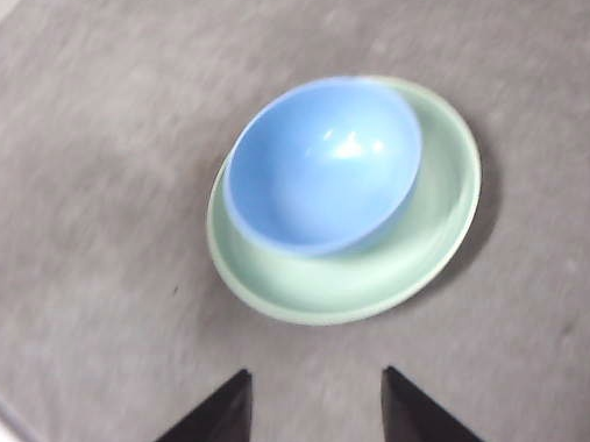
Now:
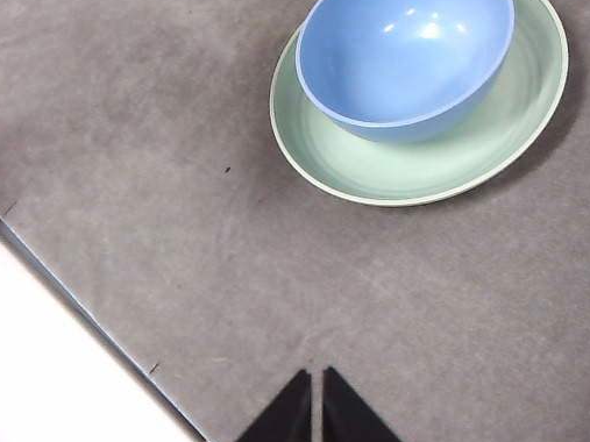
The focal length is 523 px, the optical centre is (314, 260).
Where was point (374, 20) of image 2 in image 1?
[299, 142]
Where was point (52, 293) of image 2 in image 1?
[6, 436]
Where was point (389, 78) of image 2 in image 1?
[321, 192]
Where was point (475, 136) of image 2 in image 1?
[406, 242]
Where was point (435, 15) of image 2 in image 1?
[354, 136]
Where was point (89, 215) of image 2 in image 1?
[40, 349]
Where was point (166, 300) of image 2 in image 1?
[122, 434]
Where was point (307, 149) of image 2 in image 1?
[250, 266]
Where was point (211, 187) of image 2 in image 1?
[160, 310]
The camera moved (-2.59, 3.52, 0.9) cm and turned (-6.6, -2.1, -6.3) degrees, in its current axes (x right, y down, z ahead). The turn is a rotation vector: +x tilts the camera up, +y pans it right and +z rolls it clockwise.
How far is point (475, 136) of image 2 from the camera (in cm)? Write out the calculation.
Same point in image 1: (406, 242)
Lens distortion: small
Corrected for the turn = (406, 242) rotated by (6.6, 2.1, 6.3) degrees = (432, 192)
Disparity in y = 192 - 136 = 56 px
Pixels from centre = 192 - 260 = -68 px
Depth = (focal length * move down - pixels from centre * move ahead) / disparity = (523 * 3.52 - (-68) * 0.9) / 56 = (1840.96 - (-61.2)) / 56 = 1902.16 / 56 = 34.0 cm
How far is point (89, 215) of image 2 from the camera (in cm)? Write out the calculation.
Same point in image 1: (40, 349)
Lens distortion: small
Corrected for the turn = (40, 349) rotated by (6.6, 2.1, 6.3) degrees = (62, 258)
Disparity in y = 258 - 215 = 43 px
Pixels from centre = 258 - 260 = -2 px
Depth = (focal length * move down - pixels from centre * move ahead) / disparity = (523 * 3.52 - (-2) * 0.9) / 43 = (1840.96 - (-1.8)) / 43 = 1842.76 / 43 = 42.9 cm
